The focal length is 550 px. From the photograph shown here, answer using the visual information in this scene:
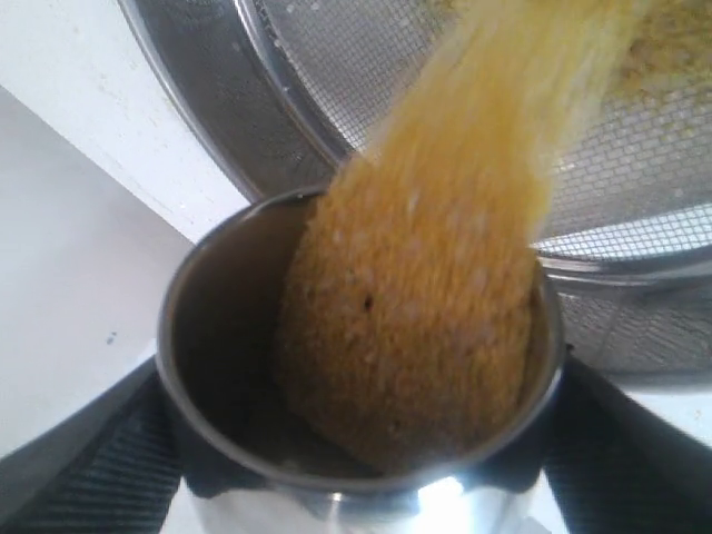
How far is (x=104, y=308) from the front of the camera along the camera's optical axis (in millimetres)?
498

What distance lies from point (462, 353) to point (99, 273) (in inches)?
18.73

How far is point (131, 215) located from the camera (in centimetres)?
53.1

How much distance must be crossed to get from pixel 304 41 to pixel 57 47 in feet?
0.844

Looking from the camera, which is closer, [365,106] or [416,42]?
[416,42]

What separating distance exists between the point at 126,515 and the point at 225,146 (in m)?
0.144

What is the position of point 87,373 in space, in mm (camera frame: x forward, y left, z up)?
(478, 231, -113)

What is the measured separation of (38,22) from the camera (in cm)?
37.4

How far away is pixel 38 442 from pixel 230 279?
0.044 m

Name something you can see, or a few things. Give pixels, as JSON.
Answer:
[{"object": "small steel cup", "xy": [223, 334]}]

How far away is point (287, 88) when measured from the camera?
0.219 meters

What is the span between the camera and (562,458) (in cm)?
10.3

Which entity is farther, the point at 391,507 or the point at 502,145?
the point at 502,145

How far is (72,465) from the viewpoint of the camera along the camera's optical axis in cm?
7.5

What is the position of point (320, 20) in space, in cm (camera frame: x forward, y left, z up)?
(20.2, 1.2, 8.1)

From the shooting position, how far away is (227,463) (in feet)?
0.244

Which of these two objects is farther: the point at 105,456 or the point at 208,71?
the point at 208,71

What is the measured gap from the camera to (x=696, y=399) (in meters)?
0.264
